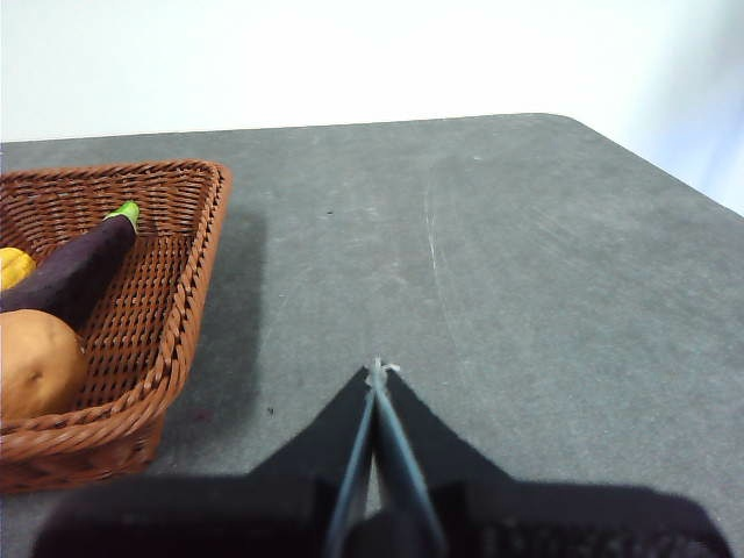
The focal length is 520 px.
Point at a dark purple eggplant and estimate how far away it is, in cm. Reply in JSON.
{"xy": [76, 270], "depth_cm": 32.2}
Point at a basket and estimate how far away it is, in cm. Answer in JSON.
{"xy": [140, 302], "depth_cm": 36.1}
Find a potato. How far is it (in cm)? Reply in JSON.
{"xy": [35, 363], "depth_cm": 23.3}
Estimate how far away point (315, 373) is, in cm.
31.6
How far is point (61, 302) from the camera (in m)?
0.300
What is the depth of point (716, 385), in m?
0.309
